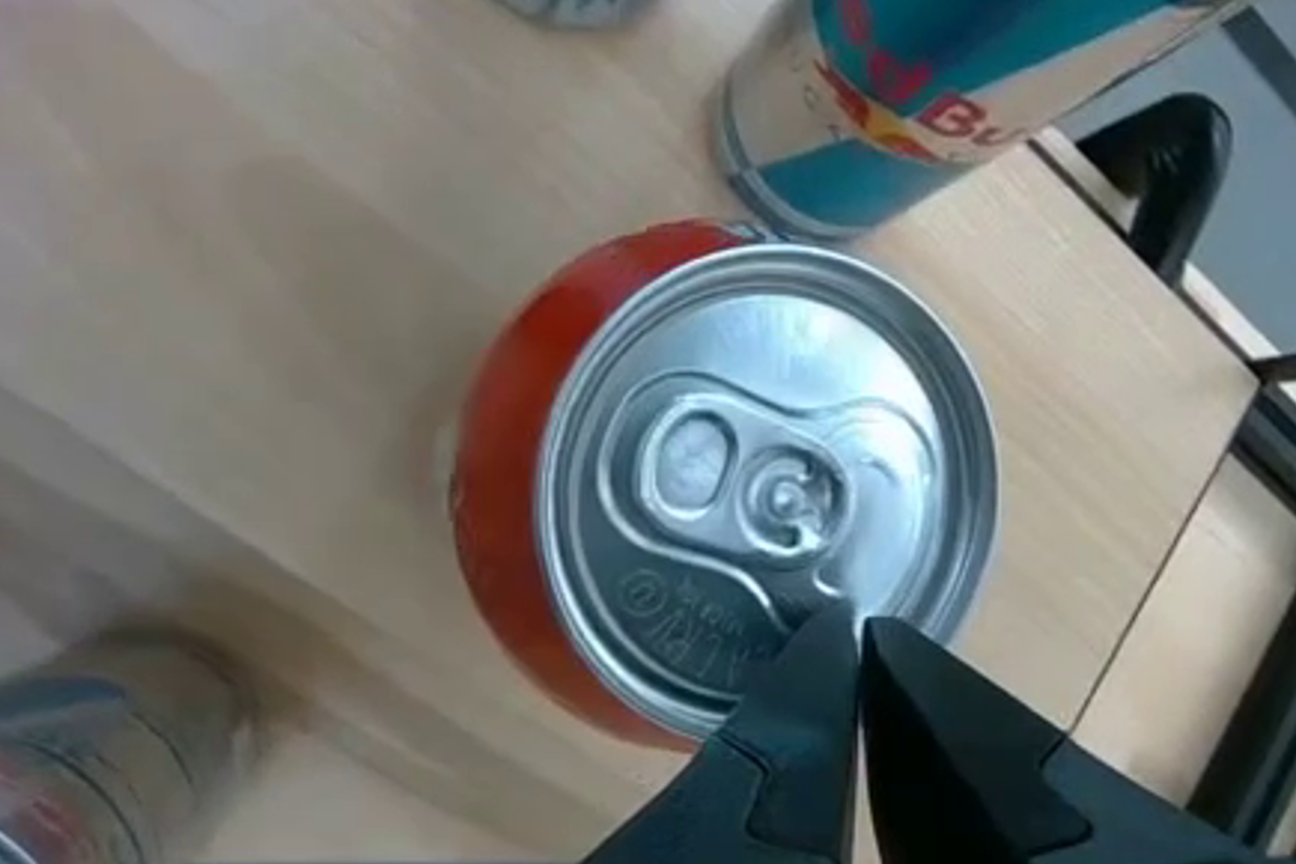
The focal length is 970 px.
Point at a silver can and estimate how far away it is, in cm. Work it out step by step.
Pixel: (773, 484)
Edges: (543, 559), (977, 387)
Size in pixels = √((977 - 543)² + (559 - 387)²) = 467 px
True size ≈ 6.1 cm
Depth = focal length × true size / size in pixels = 970 × 6.1 / 467 = 12.7 cm
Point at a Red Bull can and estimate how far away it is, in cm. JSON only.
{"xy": [904, 72], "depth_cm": 15.7}
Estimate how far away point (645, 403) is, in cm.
12.0
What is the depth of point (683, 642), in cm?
12.0
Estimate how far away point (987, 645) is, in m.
0.26
